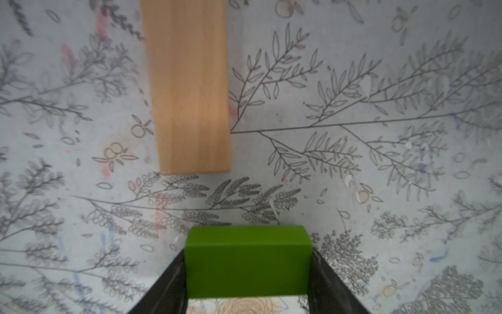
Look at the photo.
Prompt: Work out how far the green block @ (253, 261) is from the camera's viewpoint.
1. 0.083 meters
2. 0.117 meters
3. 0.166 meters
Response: 1

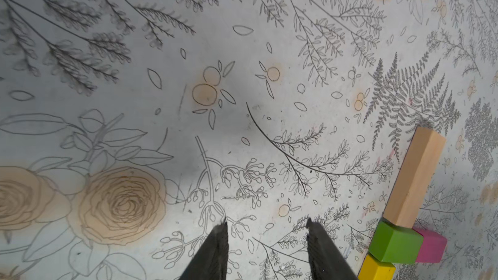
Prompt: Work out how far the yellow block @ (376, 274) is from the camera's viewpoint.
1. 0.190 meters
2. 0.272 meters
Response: 1

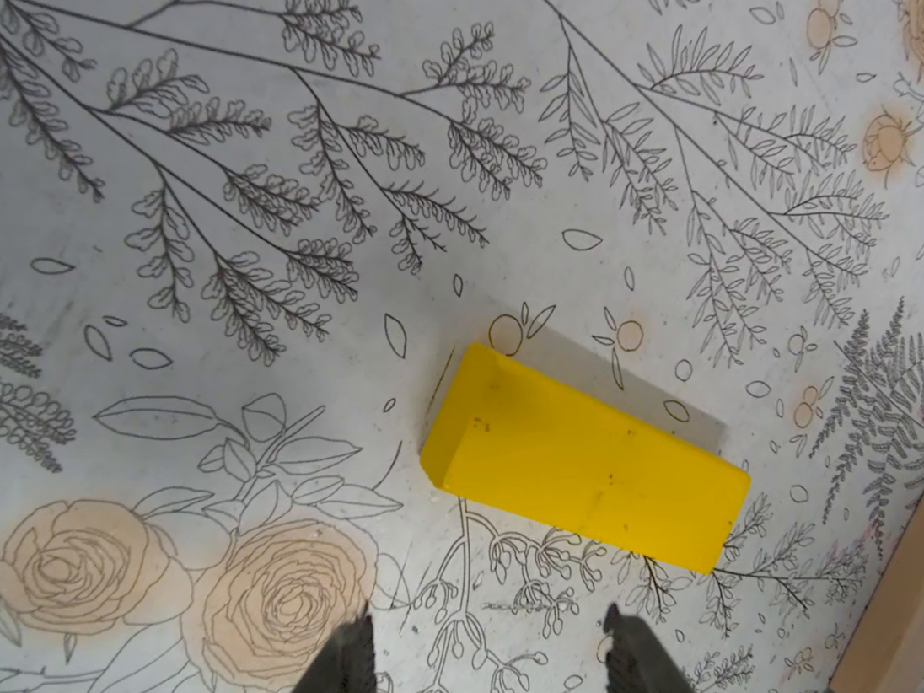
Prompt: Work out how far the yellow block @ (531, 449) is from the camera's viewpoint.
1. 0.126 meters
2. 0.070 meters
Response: 1

